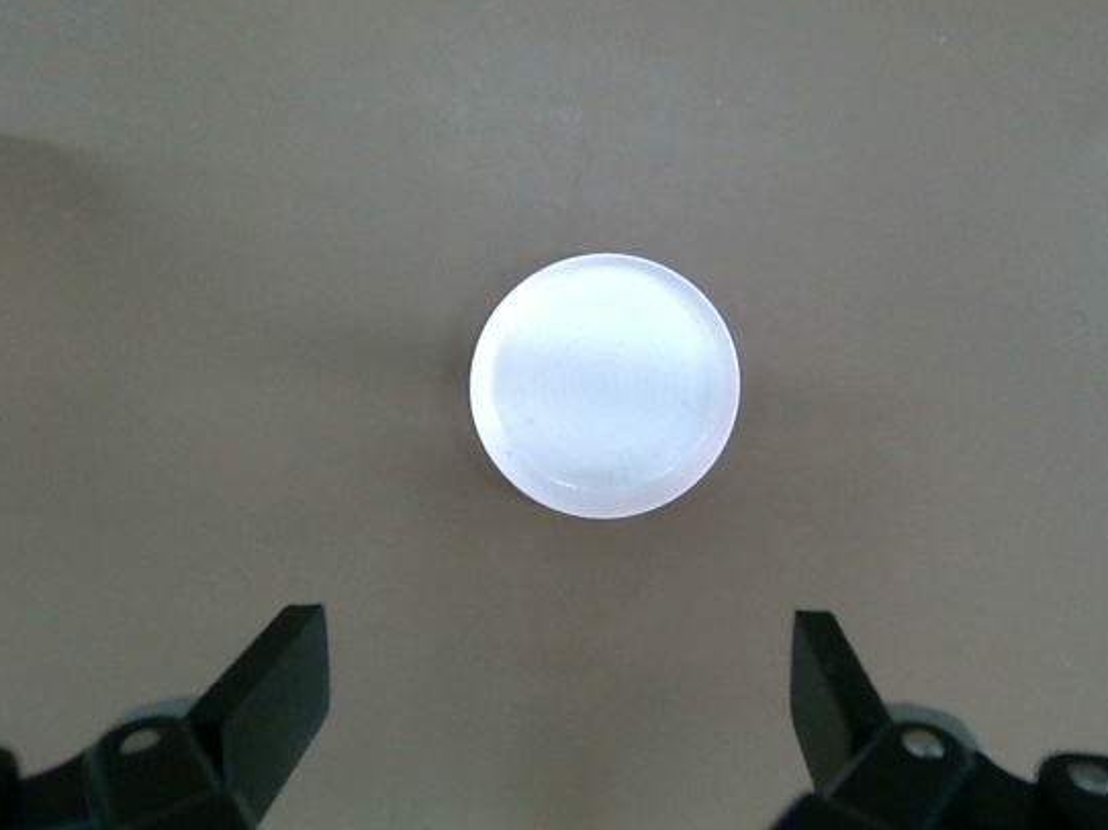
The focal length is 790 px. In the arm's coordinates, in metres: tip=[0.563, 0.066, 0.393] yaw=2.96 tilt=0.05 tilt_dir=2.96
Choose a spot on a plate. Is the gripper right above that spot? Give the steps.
Plate: at (604, 369)
Going straight down, the gripper lands at: (573, 363)
Offset right in the image ≈ 0.022 m
Offset up in the image ≈ -0.004 m
Image right, in the arm's axes = (cos(yaw), sin(yaw)) = (cos(2.96), sin(2.96)) = (-0.984, 0.181)
Image up, in the arm's axes = (-sin(yaw), cos(yaw)) = (-0.181, -0.984)
Move = offset right * image right + offset up * image up = 0.022 * (-0.984, 0.181) + (-0.004) * (-0.181, -0.984) = (-0.021, 0.008) m
New position = tip + move = (0.563, 0.066) + (-0.021, 0.008) = (0.542, 0.074) m
Length of the move = sqrt((-0.021)^2 + 0.008^2) = 0.022 m
Lined up (within 0.02 m)? 0.022 >= 0.02, so no
